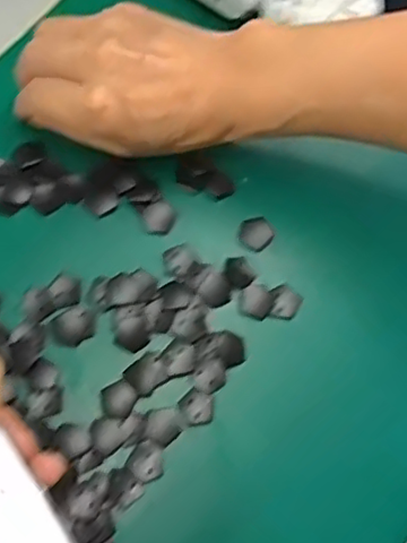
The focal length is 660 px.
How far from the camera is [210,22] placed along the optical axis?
434mm

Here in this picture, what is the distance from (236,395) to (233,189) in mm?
120

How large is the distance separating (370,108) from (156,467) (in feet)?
0.652

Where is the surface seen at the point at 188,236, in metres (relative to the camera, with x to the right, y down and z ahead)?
(-0.010, -0.018, 0.372)

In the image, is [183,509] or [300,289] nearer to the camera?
[183,509]

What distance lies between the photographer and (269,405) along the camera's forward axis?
1.130 ft

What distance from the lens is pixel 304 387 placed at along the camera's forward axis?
35.0 cm

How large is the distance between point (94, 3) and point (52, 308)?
0.223m

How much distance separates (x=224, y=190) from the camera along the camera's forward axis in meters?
0.388

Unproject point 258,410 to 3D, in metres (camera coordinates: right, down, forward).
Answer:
(0.027, 0.073, 0.343)

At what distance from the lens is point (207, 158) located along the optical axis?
39.5 centimetres

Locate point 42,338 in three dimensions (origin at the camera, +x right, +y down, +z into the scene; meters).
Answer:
(-0.086, 0.036, 0.340)

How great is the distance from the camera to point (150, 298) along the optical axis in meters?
0.356

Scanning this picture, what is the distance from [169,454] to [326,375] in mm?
94

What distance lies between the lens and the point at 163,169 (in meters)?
0.387

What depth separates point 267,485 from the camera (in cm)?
33.3

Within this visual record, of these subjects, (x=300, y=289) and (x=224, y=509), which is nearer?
(x=224, y=509)

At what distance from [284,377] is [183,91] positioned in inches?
6.10

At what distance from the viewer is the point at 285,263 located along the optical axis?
0.377 metres
